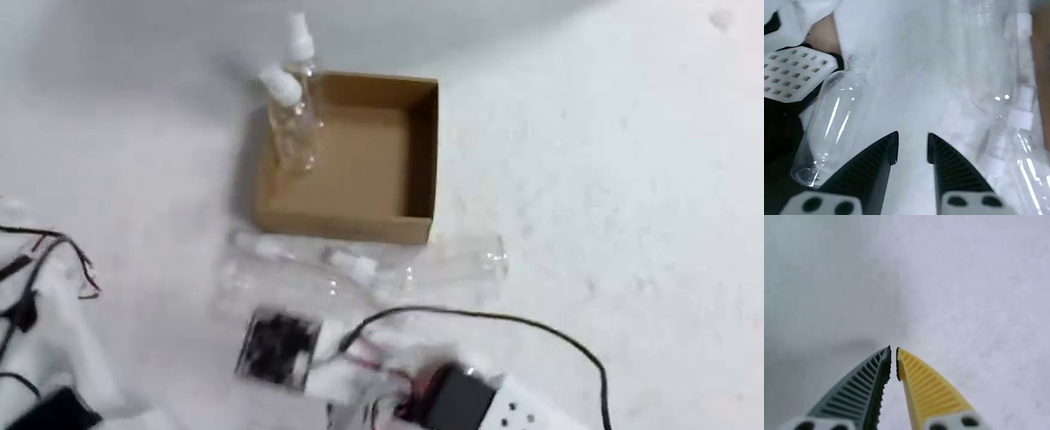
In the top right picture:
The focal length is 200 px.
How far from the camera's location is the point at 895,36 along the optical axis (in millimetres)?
202

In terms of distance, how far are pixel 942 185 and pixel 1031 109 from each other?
0.571 ft

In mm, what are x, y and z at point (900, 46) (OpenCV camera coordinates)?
(-11, -61, 203)

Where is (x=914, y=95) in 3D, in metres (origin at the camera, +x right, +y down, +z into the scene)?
(0.003, -0.013, 0.203)

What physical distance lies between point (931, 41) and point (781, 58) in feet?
0.471

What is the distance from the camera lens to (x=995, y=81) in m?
0.212

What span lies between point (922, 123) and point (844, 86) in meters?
0.086

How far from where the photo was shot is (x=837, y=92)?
0.197 metres

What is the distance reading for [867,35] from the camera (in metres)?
0.200

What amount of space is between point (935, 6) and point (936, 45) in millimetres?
39

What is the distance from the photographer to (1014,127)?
214 mm

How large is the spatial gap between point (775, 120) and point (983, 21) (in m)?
0.228

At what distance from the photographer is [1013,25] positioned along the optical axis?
0.210 metres

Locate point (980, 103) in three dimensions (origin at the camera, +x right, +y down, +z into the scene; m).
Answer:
(0.072, -0.005, 0.211)

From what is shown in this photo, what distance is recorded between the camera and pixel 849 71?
197 mm

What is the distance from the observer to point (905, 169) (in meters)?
0.205

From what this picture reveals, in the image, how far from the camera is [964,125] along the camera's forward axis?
21.0cm

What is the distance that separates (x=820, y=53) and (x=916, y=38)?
94 mm
